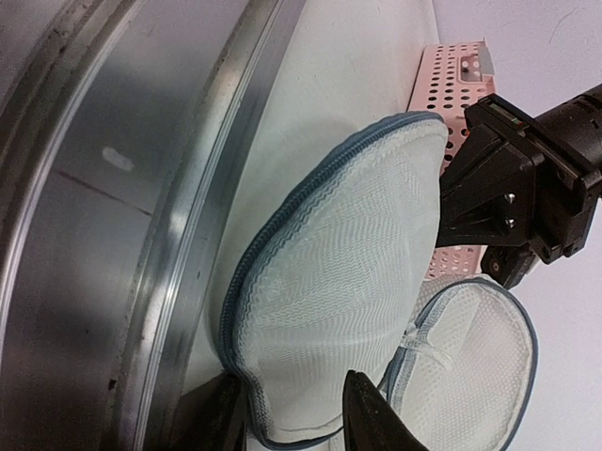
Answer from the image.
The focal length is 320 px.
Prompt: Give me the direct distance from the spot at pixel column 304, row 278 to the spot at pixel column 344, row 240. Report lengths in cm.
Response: I get 1.6 centimetres.

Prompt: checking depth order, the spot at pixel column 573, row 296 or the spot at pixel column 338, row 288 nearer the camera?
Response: The spot at pixel column 338, row 288.

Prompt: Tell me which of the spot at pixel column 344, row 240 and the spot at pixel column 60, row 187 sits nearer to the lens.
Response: The closer one is the spot at pixel column 60, row 187.

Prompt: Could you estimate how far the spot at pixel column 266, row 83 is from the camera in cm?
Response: Somewhere near 9.1 centimetres.

